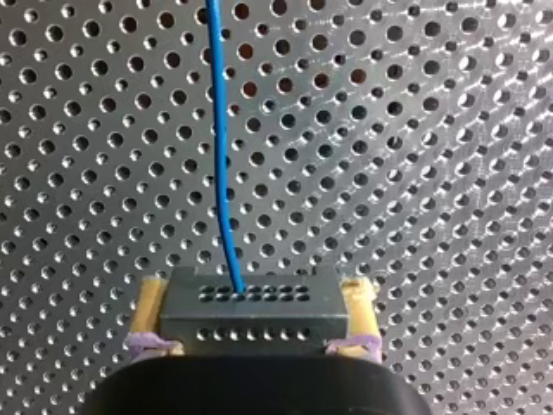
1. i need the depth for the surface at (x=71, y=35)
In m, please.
The depth is 0.275m.
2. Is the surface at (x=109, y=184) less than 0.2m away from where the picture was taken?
No.
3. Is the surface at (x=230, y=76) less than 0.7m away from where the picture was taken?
Yes.
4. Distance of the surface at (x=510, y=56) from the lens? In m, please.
The depth is 0.296m.
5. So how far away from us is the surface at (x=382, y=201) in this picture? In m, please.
Around 0.319m.
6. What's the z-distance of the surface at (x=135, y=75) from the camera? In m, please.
0.284m, roughly.
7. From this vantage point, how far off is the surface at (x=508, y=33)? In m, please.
Estimated at 0.290m.
